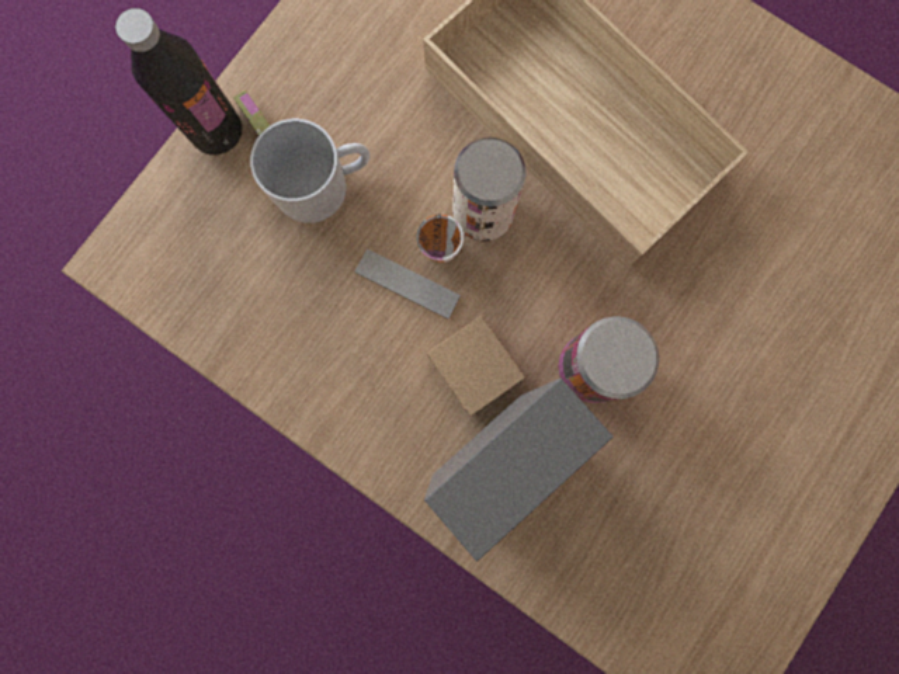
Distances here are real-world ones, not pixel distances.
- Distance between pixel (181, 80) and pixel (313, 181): 16.9 centimeters
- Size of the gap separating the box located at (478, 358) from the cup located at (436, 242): 6.6 centimeters
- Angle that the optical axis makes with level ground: 82 deg
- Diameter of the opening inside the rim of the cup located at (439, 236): 4.5 centimeters
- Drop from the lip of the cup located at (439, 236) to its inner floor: 4.3 centimeters
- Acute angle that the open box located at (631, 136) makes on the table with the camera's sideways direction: 46 deg
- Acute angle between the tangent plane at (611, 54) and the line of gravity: 0 deg
